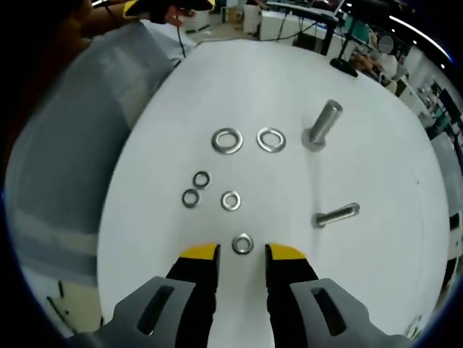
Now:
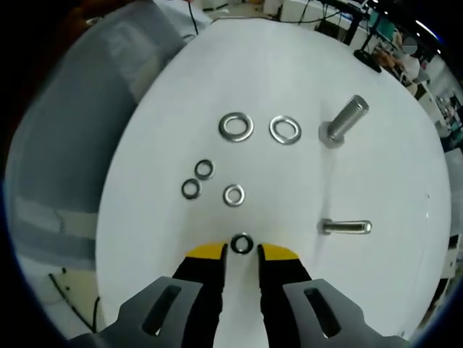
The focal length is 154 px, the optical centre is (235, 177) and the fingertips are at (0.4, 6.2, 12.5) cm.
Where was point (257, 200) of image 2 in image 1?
[252, 204]
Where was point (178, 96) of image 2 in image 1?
[171, 117]
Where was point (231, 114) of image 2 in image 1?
[221, 130]
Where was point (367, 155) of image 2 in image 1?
[350, 153]
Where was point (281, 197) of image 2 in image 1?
[273, 199]
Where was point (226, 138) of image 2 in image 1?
[219, 151]
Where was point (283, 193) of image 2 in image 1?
[275, 195]
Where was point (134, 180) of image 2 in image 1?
[135, 195]
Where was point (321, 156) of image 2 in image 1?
[306, 159]
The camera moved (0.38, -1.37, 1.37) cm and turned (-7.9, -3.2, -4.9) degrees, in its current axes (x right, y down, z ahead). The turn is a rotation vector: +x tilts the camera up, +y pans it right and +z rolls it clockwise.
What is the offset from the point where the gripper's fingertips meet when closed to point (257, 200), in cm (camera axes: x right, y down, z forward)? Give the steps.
Match in image 1: (252, 204)
Lens distortion: small
Corrected for the turn = (252, 204) rotated by (7.9, 3.2, 4.9) degrees = (259, 184)
Parallax in y = 184 - 200 = -16 px
Pixels from centre = 184 - 177 = 7 px
Depth = (focal length × move down - pixels from centre × move ahead) / parallax = (154 × (-1.37) - 7 × 1.37) / (-16) = (-210.98 - 9.59) / (-16) = -220.57 / (-16) = 13.8 cm
Right of the camera = (x - centre x) × depth / focal length = (257 - 235) × 13.8 / 154 = 2.0 cm
Down from the camera = (y - centre y) × depth / focal length = (200 - 177) × 13.8 / 154 = 2.1 cm
Offset = (right, down, depth) - fingertips = (2.0, 2.1, 13.8) - (0.4, 6.2, 12.5) = (1.6, -4.1, 1.3) cm
Is that point where the fingertips would close? no
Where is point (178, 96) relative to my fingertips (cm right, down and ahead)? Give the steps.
Match in image 1: (171, 117)
Lens distortion: too large to triangulate
Estimated depth ≈ 17.0 cm
Right of the camera ≈ -7.5 cm
Down from the camera ≈ -10.6 cm
Offset = (right, down, depth) - fingertips = (-7.5, -10.6, 17.0) - (0.4, 6.2, 12.5) = (-7.9, -16.8, 4.5) cm
Is that point where the fingertips would close? no
